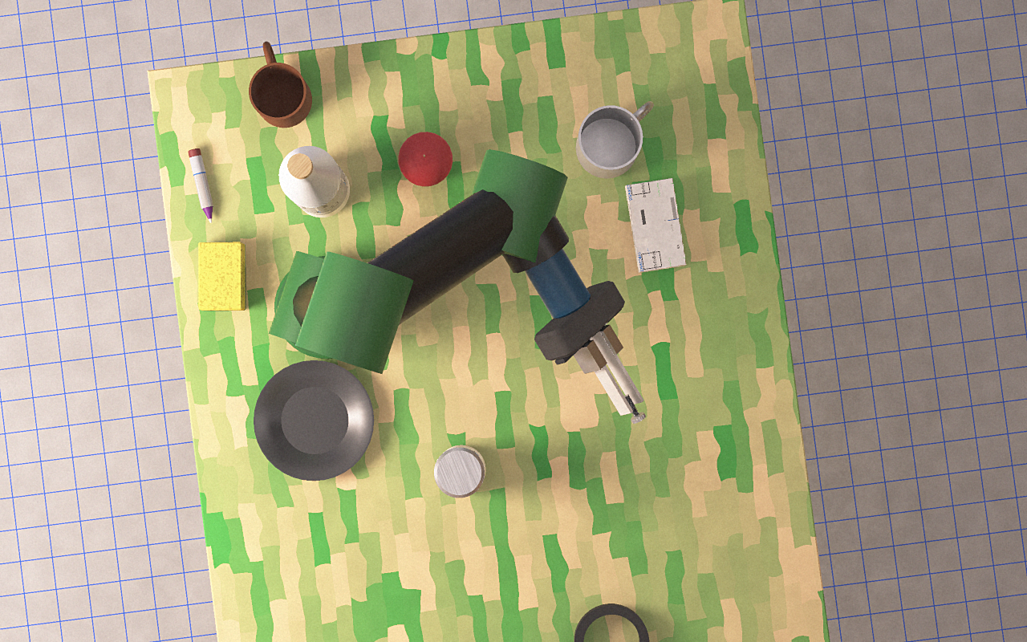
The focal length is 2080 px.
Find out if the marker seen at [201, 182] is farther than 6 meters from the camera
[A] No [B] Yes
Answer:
A
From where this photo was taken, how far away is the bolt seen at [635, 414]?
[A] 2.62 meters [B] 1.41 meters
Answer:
A
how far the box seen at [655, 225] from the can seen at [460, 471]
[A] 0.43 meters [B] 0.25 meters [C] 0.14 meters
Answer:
A
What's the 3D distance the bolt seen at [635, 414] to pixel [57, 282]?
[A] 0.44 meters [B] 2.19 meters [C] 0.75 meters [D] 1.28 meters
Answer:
D
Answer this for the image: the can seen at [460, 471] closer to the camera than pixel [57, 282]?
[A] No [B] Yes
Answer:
B
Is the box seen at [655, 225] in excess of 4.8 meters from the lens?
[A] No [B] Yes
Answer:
A
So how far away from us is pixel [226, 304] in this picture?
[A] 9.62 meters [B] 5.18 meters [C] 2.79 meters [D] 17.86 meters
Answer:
C
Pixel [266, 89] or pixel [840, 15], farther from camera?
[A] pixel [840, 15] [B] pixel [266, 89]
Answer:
A
